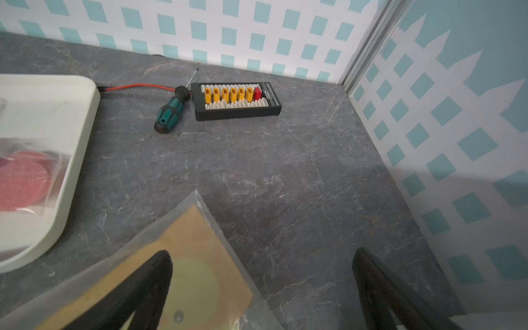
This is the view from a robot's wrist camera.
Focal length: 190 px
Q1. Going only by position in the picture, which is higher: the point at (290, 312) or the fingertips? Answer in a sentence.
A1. In the picture, the fingertips appear higher than the point at (290, 312).

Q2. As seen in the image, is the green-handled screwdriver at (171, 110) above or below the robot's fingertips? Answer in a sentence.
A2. In the image, the green-handled screwdriver at (171, 110) is above the robot's fingertips.

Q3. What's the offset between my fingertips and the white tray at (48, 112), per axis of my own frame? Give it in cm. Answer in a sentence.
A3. The arm brings its fingertips to the white tray at (48, 112) by translating the gripper 27.5 cm left, 3.1 cm up and 17.3 cm forward.

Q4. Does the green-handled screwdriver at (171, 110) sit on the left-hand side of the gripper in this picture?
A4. yes

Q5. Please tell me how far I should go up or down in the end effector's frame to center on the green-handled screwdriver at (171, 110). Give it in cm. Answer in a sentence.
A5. The tool-frame vertical offset from the gripper line to the green-handled screwdriver at (171, 110) comes out to 3.0 cm up.

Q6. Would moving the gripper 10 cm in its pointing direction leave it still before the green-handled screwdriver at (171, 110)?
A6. yes

